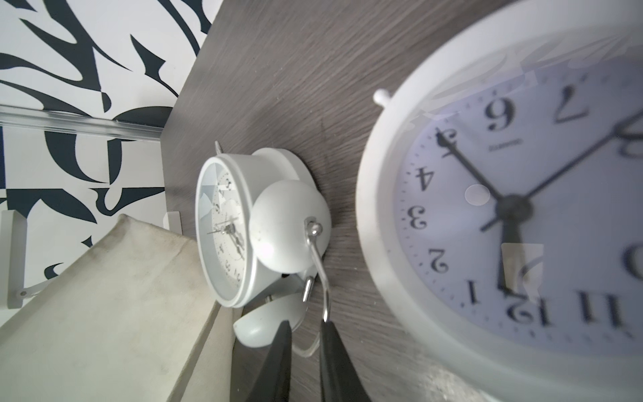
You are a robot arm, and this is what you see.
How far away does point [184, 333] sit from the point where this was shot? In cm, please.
The depth is 18.7 cm.

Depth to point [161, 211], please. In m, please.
Somewhere near 0.665 m.

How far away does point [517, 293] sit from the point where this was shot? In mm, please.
Approximately 61 mm.

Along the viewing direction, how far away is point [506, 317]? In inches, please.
That's 2.4 in.

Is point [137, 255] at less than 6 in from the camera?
no

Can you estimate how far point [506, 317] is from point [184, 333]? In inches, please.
They're about 8.5 in apart.

